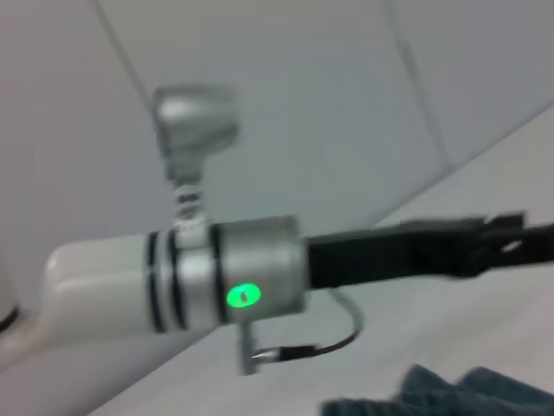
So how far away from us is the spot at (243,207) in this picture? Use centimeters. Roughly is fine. 83 cm
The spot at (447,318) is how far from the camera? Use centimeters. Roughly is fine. 56 cm
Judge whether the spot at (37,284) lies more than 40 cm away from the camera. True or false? true
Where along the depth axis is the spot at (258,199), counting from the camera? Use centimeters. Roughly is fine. 84 cm
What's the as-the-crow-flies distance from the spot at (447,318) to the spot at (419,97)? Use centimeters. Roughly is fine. 46 cm
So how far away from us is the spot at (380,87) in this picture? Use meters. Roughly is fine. 0.89 m
